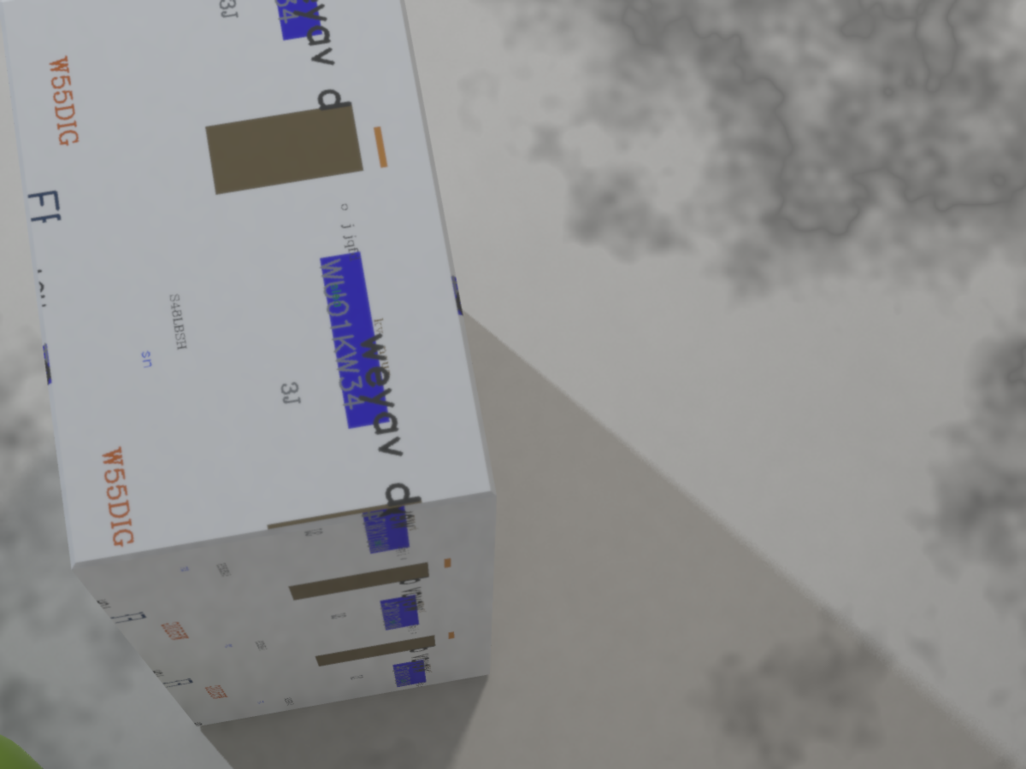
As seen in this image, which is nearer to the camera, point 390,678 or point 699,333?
point 390,678

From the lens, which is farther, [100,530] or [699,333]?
[699,333]

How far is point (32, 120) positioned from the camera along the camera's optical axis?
35.9 cm

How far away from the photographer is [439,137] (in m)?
0.53

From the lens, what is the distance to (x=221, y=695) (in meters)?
0.46

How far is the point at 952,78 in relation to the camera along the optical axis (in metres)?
0.54

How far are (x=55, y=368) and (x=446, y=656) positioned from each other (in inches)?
5.66

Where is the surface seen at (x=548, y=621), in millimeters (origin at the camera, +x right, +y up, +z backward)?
(8, -52, -501)

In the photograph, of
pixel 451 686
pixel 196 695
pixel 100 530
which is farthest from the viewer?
pixel 451 686

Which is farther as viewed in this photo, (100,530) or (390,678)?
(390,678)

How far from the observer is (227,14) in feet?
1.20

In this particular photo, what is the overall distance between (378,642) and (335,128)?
119 millimetres

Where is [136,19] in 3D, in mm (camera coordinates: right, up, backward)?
(-61, 59, -364)

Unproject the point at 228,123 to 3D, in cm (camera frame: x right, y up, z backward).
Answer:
(-4.5, 4.1, -35.9)

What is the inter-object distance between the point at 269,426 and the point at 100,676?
170 millimetres

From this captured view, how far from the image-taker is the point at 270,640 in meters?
0.42

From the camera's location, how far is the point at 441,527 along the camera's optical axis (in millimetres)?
356

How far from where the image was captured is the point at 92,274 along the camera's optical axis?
1.154 ft

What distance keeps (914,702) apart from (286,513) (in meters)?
0.20

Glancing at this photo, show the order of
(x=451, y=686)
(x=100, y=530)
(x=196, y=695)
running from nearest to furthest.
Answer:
(x=100, y=530) → (x=196, y=695) → (x=451, y=686)

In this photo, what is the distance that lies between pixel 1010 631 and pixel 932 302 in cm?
7.8

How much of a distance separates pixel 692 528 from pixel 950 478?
0.196ft

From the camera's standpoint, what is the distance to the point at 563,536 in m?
0.51
